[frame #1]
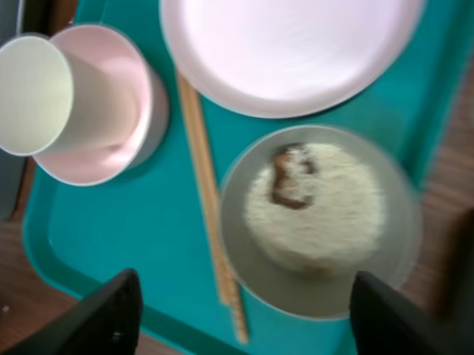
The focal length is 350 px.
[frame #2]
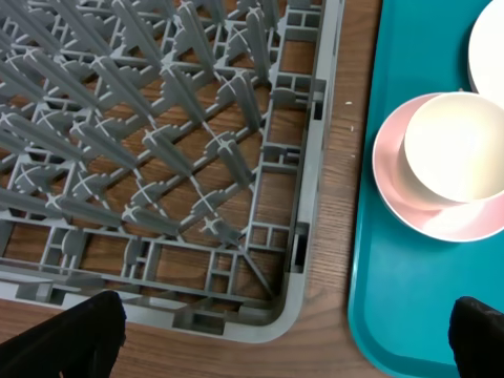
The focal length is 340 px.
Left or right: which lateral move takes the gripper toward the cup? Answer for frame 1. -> left
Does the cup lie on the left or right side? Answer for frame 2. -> right
